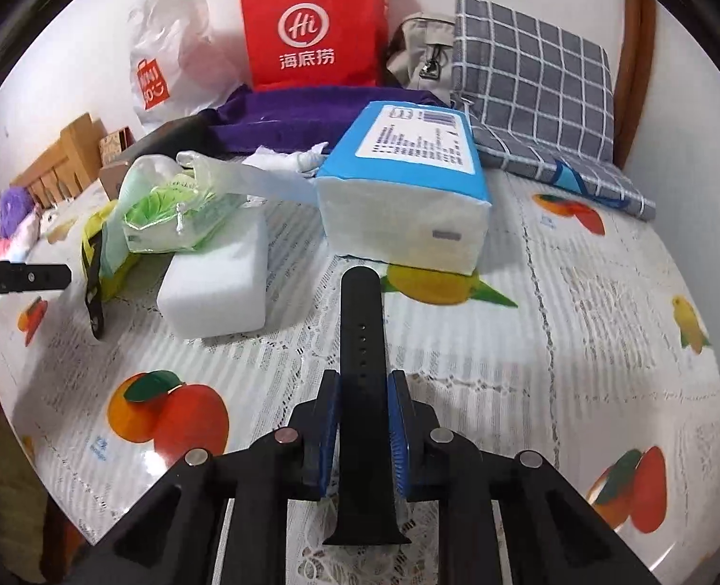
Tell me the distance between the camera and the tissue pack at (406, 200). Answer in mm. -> 137
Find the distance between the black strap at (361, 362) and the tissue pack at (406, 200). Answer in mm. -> 79
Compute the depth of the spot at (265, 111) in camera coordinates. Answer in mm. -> 408
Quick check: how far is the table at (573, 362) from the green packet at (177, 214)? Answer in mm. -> 219
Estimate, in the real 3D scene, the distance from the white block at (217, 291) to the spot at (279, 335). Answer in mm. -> 39
